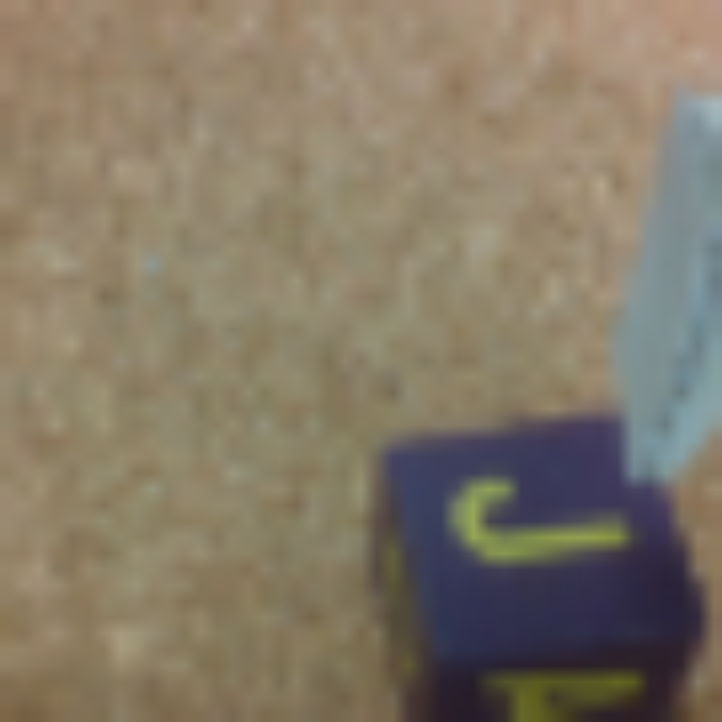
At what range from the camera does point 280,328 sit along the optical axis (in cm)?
27.3

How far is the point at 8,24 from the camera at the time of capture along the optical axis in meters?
0.314

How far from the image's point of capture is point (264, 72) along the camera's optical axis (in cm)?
30.8

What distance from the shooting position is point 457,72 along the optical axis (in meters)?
0.309

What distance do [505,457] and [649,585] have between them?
24 mm

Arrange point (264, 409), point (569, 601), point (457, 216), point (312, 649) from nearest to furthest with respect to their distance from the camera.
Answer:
point (569, 601) → point (312, 649) → point (264, 409) → point (457, 216)

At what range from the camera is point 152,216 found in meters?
0.287

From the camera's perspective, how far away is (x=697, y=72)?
312 mm

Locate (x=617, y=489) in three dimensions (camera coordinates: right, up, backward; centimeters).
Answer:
(3.1, -1.6, -20.7)

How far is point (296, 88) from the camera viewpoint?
0.306 metres

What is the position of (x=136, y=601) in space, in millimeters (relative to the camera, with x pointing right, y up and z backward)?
(-32, -35, -242)

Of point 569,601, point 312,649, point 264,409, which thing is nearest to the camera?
point 569,601

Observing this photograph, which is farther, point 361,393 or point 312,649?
point 361,393

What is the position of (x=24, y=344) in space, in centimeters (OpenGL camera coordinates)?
(-5.4, 0.3, -26.9)

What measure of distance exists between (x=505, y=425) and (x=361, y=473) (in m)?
0.024

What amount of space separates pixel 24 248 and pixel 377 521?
0.090 meters

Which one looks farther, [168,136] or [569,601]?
[168,136]

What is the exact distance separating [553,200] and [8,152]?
9.5 centimetres

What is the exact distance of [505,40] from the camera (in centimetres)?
31.5

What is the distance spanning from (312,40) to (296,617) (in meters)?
0.120

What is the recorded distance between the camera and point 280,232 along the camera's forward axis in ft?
0.937

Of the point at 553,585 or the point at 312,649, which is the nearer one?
the point at 553,585

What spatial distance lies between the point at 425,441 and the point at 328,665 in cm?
4.3
